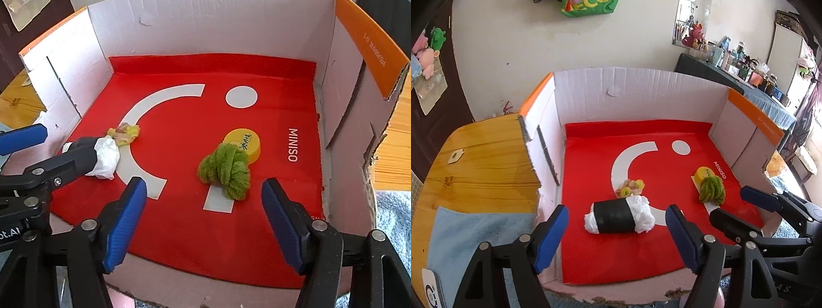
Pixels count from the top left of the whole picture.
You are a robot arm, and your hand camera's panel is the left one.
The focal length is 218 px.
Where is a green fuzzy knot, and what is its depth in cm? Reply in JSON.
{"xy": [225, 171], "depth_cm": 14.2}
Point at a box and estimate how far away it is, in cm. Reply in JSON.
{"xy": [222, 17], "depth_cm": 20.0}
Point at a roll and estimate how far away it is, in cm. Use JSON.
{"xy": [105, 160], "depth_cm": 16.4}
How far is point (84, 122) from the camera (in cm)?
23.2
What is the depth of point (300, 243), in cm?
6.5
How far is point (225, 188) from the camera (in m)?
0.156
